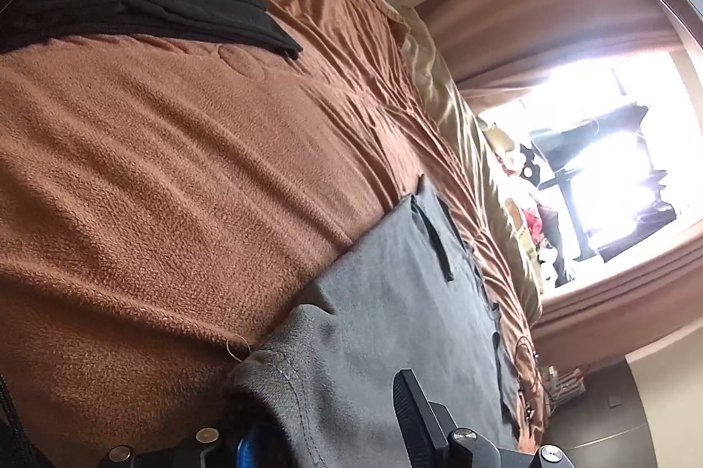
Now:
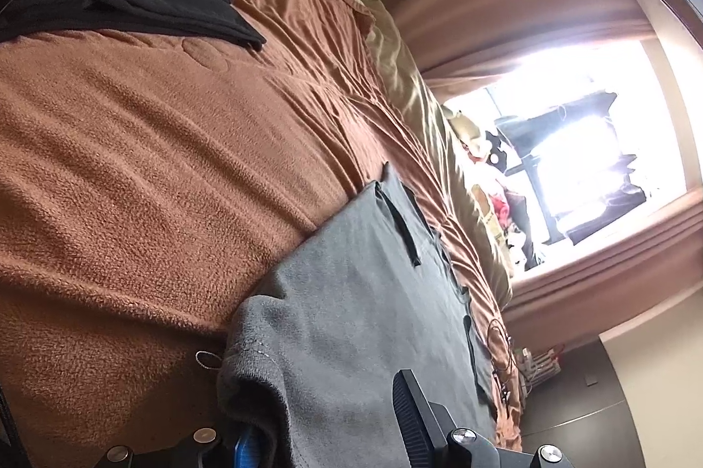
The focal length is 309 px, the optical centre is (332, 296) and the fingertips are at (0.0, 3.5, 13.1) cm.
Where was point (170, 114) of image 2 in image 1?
[207, 122]
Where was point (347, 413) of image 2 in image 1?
[375, 430]
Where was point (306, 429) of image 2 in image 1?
[337, 445]
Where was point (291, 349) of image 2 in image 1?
[329, 363]
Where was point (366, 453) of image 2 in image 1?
out of view
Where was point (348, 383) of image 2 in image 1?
[378, 401]
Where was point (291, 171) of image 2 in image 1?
[328, 184]
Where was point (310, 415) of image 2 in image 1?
[343, 432]
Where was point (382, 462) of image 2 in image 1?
out of view
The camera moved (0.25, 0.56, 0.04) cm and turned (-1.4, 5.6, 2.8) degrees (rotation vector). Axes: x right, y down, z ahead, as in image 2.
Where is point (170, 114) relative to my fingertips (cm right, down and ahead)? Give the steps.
In image 1: (207, 122)
Lens distortion: too large to triangulate
Depth by eye ~ 13.8 cm
Right of the camera ~ -9.5 cm
Down from the camera ~ -10.6 cm
From the fingertips = (right, down, depth) - fingertips = (-9.5, -10.6, 13.8) - (0.0, 3.5, 13.1) = (-9.5, -14.1, 0.7) cm
Would the fingertips close on that exact spot? no
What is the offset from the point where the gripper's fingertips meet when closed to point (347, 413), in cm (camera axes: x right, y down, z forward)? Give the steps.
In image 1: (375, 430)
Lens distortion: small
Corrected for the turn = (375, 430) rotated by (1.4, -5.6, -2.8) degrees = (350, 418)
Shift in y = 418 - 413 = 5 px, too small to triangulate
Depth by eye ~ 16.8 cm
Right of the camera ~ 0.8 cm
Down from the camera ~ 6.7 cm
From the fingertips = (right, down, depth) - fingertips = (0.8, 6.7, 16.8) - (0.0, 3.5, 13.1) = (0.8, 3.2, 3.7) cm
Would the fingertips close on that exact spot? no
